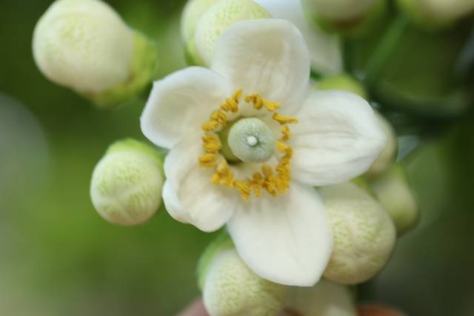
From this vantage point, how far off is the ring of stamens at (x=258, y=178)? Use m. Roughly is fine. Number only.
0.17
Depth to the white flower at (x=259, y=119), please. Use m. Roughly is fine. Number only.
0.17
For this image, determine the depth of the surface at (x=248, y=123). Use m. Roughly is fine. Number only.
0.17
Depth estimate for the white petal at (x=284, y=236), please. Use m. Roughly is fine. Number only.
0.17
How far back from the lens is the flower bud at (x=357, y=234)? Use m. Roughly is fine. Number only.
0.17
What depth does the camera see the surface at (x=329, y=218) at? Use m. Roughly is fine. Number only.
0.17
